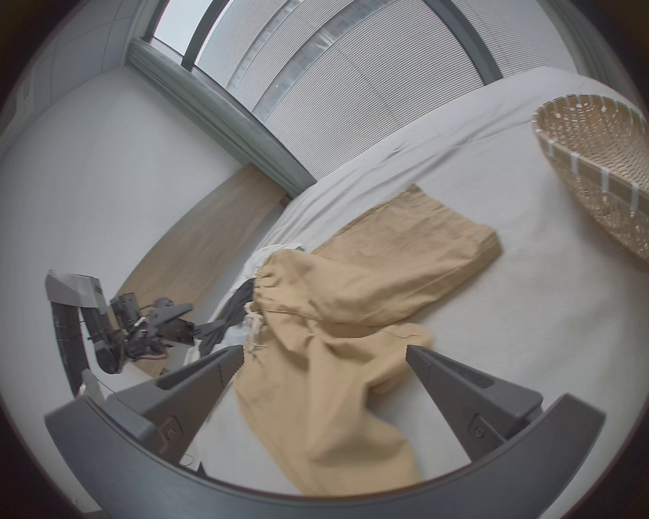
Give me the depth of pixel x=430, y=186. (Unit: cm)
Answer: 27.7 cm
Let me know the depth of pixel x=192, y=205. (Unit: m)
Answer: 0.936 m
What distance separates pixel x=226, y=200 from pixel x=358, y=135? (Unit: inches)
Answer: 38.1 in
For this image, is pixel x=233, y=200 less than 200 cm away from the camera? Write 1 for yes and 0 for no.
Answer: 1
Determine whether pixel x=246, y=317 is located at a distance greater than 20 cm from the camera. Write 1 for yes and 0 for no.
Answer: 1
